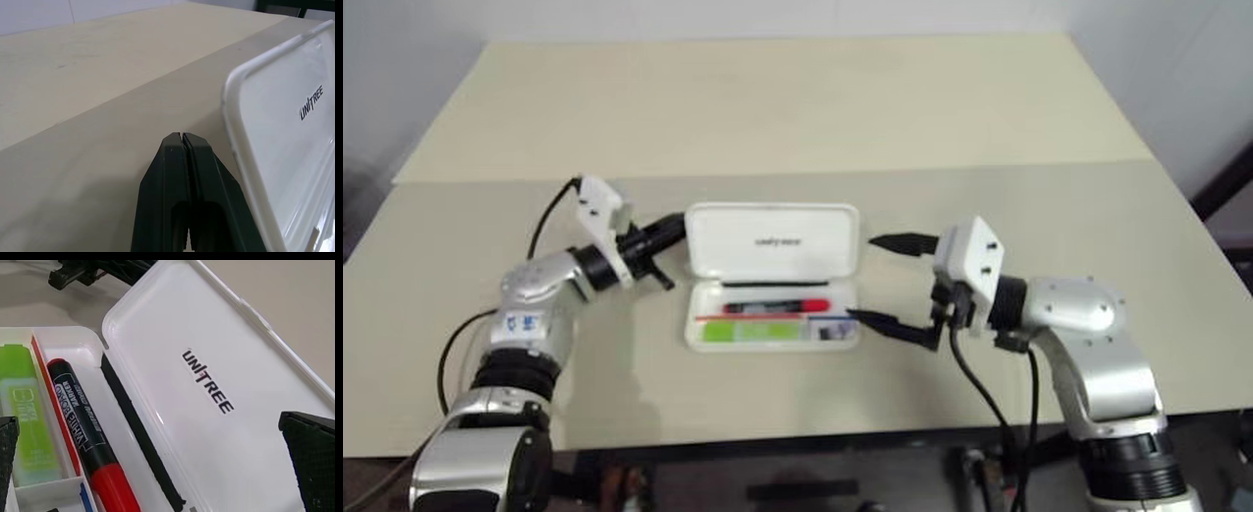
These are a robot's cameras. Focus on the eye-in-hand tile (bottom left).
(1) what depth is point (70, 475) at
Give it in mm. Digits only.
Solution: 209
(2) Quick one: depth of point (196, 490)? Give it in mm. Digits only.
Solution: 210
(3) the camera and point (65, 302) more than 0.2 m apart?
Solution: yes
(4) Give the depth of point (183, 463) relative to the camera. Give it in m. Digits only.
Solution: 0.222
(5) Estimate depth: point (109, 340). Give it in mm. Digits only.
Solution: 288
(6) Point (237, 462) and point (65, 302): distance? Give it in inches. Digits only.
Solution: 9.1
